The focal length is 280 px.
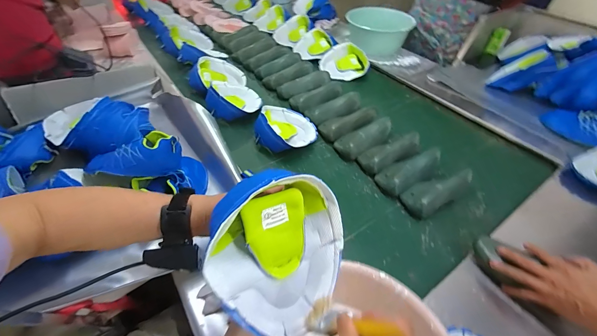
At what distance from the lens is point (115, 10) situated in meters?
1.696

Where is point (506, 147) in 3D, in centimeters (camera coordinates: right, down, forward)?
(65.2, -6.3, 86.5)

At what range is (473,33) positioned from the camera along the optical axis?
1167mm

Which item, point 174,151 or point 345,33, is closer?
point 174,151

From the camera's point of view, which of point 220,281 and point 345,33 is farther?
point 345,33

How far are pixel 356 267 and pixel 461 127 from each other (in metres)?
0.758

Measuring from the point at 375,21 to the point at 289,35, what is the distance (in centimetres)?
43.3

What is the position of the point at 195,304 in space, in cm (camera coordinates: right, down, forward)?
(-18.3, 24.2, 49.0)

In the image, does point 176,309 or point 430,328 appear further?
point 176,309

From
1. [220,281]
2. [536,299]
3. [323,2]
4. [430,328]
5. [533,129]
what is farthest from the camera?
[323,2]

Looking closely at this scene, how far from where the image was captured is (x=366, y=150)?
836 millimetres

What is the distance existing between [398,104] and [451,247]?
2.074ft

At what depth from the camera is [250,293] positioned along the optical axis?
305 mm

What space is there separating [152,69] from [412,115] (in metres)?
0.905

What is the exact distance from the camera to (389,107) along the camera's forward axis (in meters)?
1.058

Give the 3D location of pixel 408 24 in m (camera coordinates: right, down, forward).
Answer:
(0.501, -0.656, 1.261)

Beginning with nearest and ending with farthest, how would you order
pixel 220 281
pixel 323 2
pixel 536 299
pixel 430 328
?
pixel 220 281 < pixel 430 328 < pixel 536 299 < pixel 323 2

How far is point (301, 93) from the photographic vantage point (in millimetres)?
1043

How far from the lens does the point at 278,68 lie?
1.156 metres

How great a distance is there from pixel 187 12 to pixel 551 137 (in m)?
1.846

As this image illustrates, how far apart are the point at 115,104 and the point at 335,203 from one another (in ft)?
2.179

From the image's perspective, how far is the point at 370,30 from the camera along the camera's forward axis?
1320mm

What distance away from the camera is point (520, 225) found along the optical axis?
2.439ft
